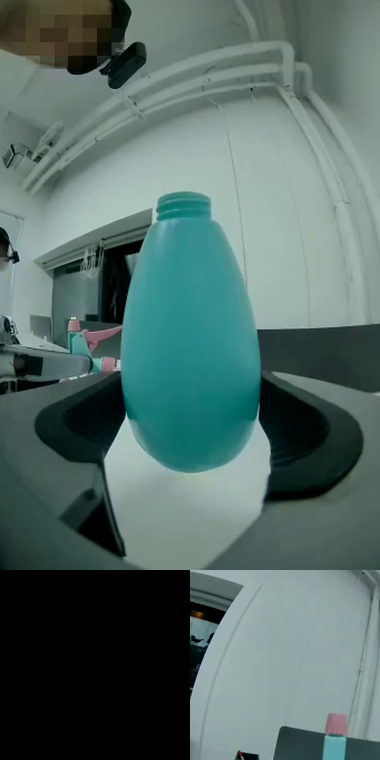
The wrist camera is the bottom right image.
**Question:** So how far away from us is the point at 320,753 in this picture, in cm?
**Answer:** 48.7 centimetres.

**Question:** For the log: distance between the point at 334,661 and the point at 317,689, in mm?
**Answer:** 265 millimetres.

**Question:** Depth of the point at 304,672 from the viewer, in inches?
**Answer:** 34.0 inches.

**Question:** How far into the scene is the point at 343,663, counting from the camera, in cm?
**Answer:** 97.7 centimetres.

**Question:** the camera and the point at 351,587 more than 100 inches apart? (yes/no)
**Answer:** No.

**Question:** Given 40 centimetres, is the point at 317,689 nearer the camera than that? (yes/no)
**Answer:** No.

